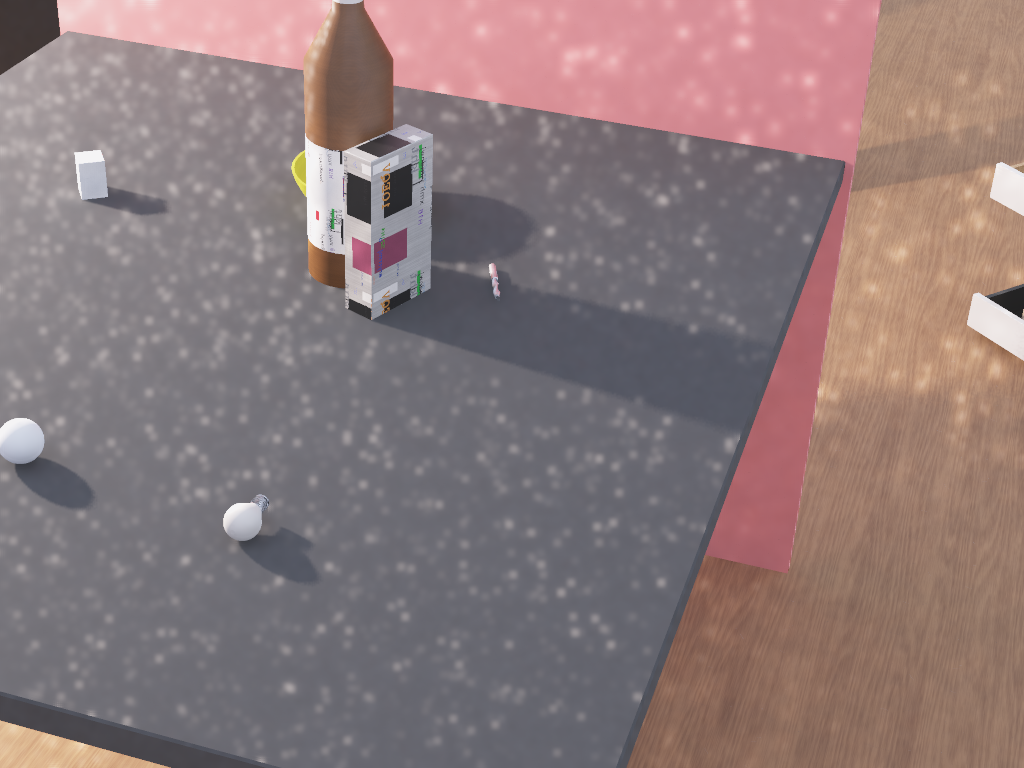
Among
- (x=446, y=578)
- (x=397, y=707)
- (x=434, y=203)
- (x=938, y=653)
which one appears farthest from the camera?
(x=938, y=653)

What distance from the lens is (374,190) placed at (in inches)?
65.21

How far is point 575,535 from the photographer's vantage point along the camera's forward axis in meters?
1.448

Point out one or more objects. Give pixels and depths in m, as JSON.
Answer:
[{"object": "bulb", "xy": [245, 518], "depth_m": 1.405}, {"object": "ball", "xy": [21, 441], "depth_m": 1.476}]

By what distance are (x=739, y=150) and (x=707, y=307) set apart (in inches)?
15.55

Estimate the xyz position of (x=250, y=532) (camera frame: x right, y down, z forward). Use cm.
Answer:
(-21.3, 12.1, 140.8)

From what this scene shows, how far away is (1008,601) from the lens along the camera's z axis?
240.3 cm

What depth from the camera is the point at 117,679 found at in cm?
127.8

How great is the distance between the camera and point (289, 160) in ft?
6.671

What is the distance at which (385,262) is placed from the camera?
171.2cm

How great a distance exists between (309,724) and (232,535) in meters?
0.219

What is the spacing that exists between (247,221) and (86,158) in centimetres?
19.5

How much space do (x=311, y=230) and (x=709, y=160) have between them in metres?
0.552

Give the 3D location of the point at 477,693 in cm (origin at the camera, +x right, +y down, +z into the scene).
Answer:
(-2.6, 22.9, 128.1)

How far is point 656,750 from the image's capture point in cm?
213.1

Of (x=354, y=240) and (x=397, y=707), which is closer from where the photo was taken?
(x=397, y=707)

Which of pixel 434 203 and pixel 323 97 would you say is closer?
pixel 323 97

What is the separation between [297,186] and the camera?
197.7 cm
